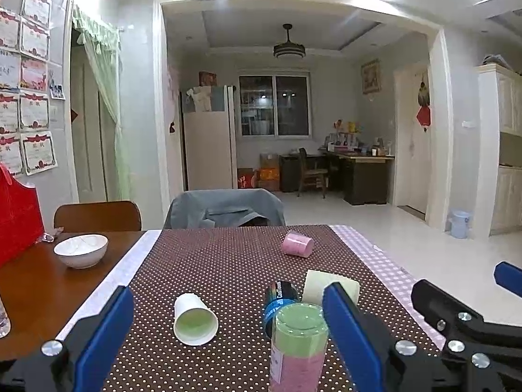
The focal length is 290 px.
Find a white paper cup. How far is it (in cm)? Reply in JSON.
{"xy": [195, 319], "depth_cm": 45.9}
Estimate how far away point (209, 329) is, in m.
0.461
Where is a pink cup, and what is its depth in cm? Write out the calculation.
Pixel: (297, 244)
Opposite edges: (282, 241), (312, 249)
Span in pixels = √((312 − 282)² + (249 − 241)²) = 31 px
Physical span ≈ 8.3 cm
Depth = focal length × physical span ÷ span in pixels = 290 × 8.3 ÷ 31 = 77.6 cm
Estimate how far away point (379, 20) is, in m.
2.341
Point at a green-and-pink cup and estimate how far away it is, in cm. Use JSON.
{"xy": [297, 354], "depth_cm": 28.5}
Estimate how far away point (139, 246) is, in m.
0.884
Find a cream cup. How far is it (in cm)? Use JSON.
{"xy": [316, 284], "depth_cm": 49.7}
